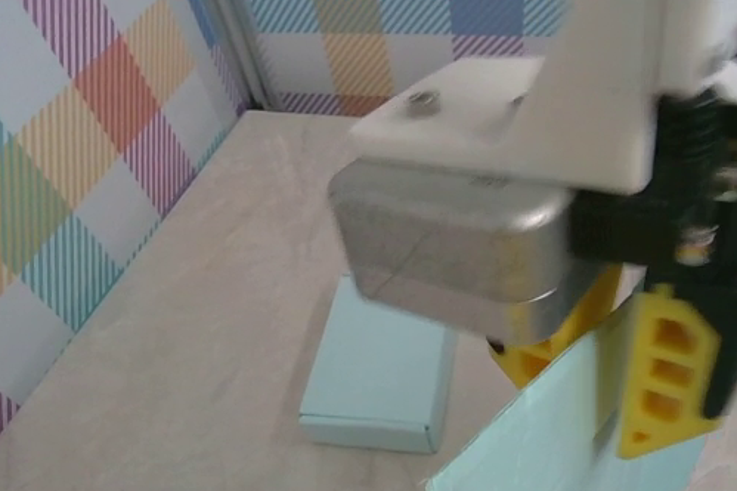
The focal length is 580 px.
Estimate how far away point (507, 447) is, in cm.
12.2
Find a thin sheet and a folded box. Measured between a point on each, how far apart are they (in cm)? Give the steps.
Thin sheet: at (551, 456), depth: about 14.5 cm
Folded box: at (381, 367), depth: about 46.5 cm
Difference across the image: about 6.6 cm
Depth difference = 46.5 - 14.5 = 32.0 cm
Total distance = sqrt(difference across the image^2 + depth difference^2) = sqrt(6.6^2 + 32.0^2) = 32.7 cm
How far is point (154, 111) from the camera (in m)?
0.666
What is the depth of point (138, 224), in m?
0.662
